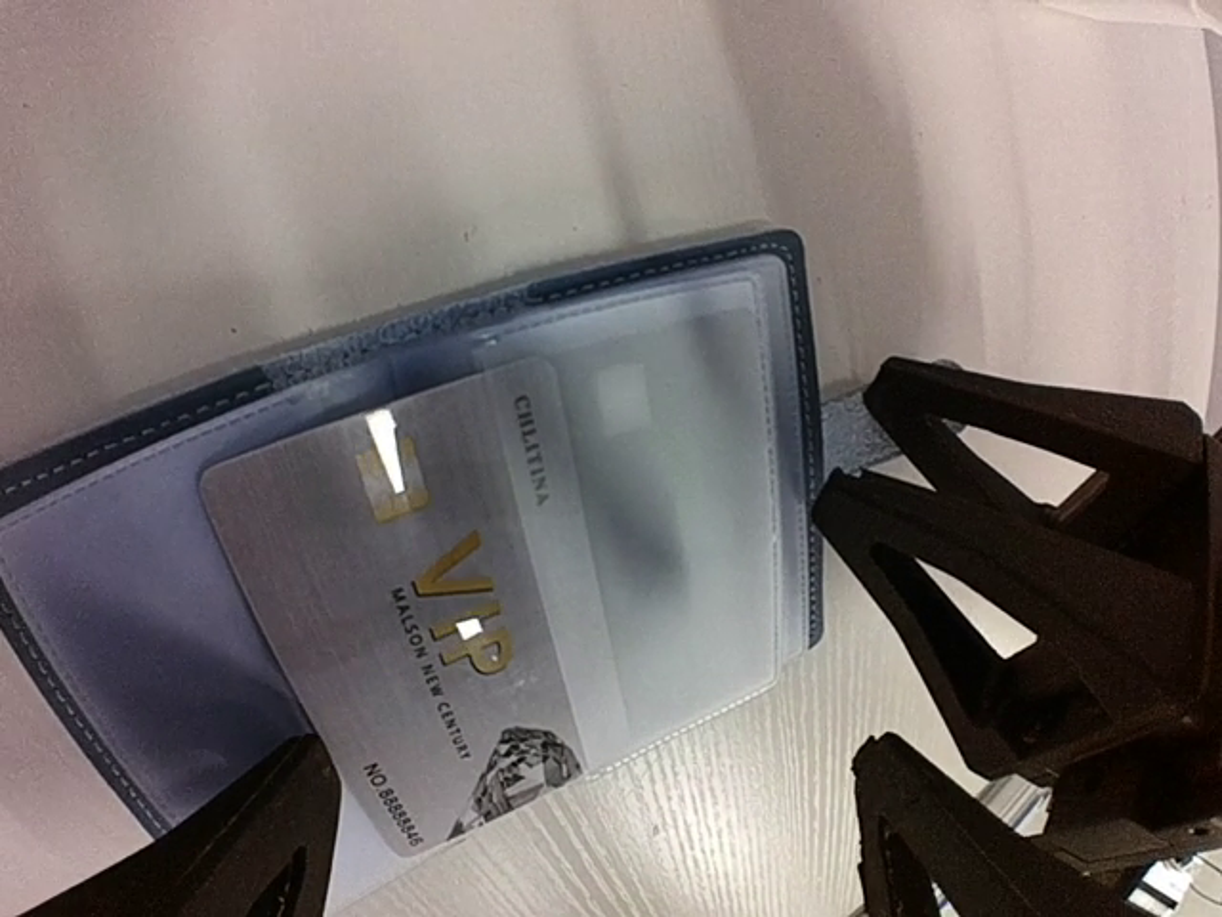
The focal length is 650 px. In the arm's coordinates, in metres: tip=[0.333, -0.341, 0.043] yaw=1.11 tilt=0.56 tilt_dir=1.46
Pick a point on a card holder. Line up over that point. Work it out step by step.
Card holder: at (115, 478)
Where the gripper would land: (517, 696)
Gap right in the image ≈ -0.061 m
Gap up in the image ≈ 0.050 m
Image right, in the arm's axes = (cos(yaw), sin(yaw)) = (cos(1.11), sin(1.11)) = (0.445, 0.896)
Image up, in the arm's axes = (-sin(yaw), cos(yaw)) = (-0.896, 0.445)
Move = gap right * image right + gap up * image up = -0.061 * (0.445, 0.896) + 0.050 * (-0.896, 0.445) = (-0.072, -0.032) m
New position = tip + move = (0.333, -0.341) + (-0.072, -0.032) = (0.261, -0.373) m
Distance to move = sqrt((-0.072)^2 + (-0.032)^2) = 0.079 m
Lined up already (within 0.02 m)? 0.079 >= 0.02, so no
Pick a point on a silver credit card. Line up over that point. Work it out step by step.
Silver credit card: at (413, 612)
Where the gripper would land: (517, 696)
Gap right in the image ≈ -0.017 m
Gap up in the image ≈ 0.023 m
Image right, in the arm's axes = (cos(yaw), sin(yaw)) = (cos(1.11), sin(1.11)) = (0.445, 0.896)
Image up, in the arm's axes = (-sin(yaw), cos(yaw)) = (-0.896, 0.445)
Move = gap right * image right + gap up * image up = -0.017 * (0.445, 0.896) + 0.023 * (-0.896, 0.445) = (-0.028, -0.005) m
New position = tip + move = (0.333, -0.341) + (-0.028, -0.005) = (0.305, -0.346) m
Distance to move = sqrt((-0.028)^2 + (-0.005)^2) = 0.028 m
Lined up already (within 0.02 m)? 0.028 >= 0.02, so no
